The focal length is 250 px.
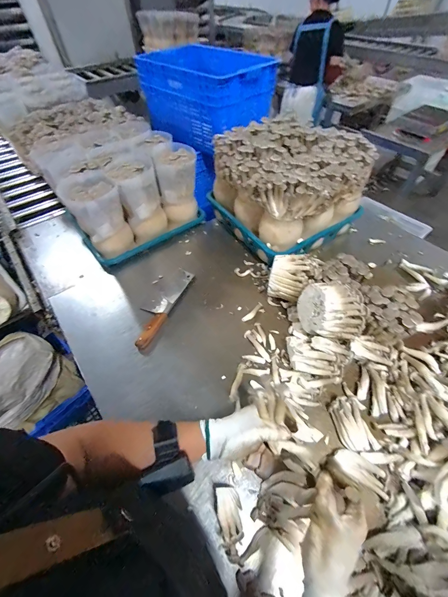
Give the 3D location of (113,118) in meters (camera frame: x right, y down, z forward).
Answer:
(-0.476, -0.774, 1.091)

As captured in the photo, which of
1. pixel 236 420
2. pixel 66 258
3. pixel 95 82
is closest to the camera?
pixel 236 420

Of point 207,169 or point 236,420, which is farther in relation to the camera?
point 207,169

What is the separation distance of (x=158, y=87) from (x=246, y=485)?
1.586 m

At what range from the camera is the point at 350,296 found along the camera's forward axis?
59.5 cm

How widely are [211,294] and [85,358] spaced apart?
39.0cm

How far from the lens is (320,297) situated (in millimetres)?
584

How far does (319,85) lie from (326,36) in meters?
0.298

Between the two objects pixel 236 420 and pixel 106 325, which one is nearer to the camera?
pixel 236 420

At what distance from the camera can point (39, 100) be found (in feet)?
3.815

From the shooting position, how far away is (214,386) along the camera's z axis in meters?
0.626

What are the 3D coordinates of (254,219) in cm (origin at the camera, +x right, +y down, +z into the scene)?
(10.1, -25.7, 83.0)

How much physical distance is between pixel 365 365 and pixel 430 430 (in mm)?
168

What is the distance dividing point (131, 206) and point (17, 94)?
97.8 centimetres

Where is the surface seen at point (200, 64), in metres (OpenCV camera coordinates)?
(-0.117, -1.175, 1.275)

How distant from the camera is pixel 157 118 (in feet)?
4.256

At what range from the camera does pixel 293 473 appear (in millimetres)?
500

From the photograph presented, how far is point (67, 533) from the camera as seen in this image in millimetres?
201

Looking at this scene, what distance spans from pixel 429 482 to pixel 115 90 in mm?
3064

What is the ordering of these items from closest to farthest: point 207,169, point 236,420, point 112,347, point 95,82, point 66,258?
point 236,420
point 112,347
point 66,258
point 207,169
point 95,82

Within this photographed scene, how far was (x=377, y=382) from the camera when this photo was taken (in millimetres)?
603

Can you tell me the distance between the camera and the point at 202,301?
0.795 m

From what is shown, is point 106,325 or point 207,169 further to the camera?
point 207,169
